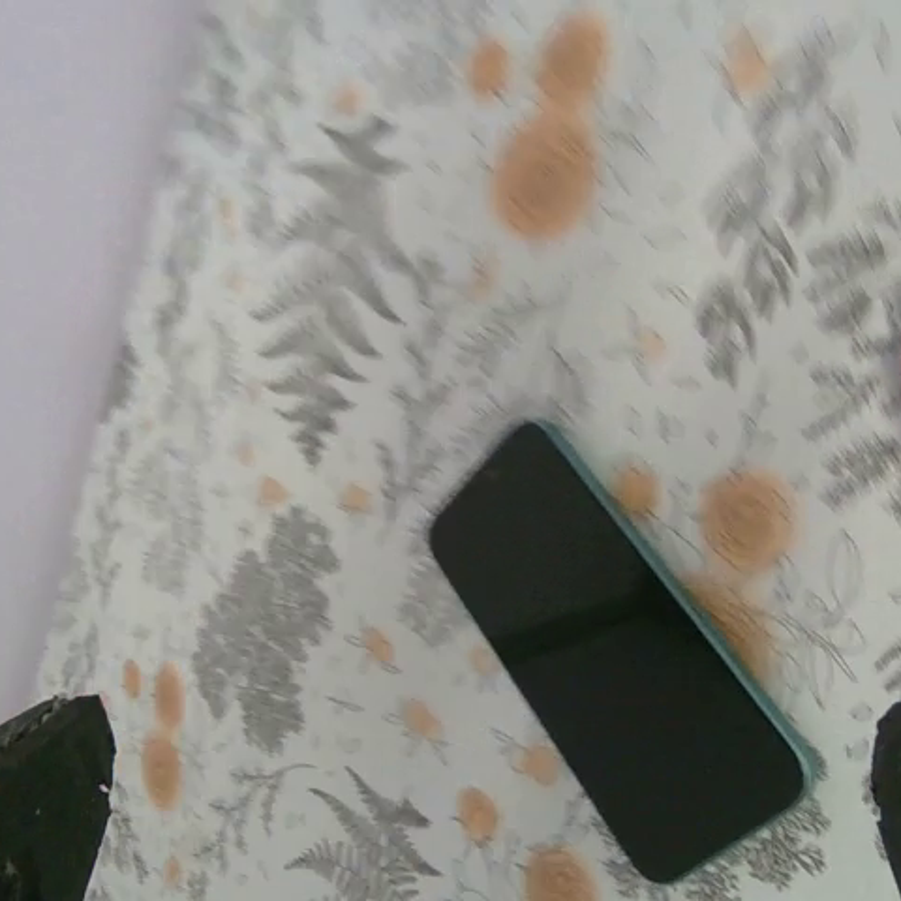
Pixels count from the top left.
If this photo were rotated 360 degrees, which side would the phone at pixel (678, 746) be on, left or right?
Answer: Right.
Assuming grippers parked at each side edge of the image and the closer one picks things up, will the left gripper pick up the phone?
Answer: No.
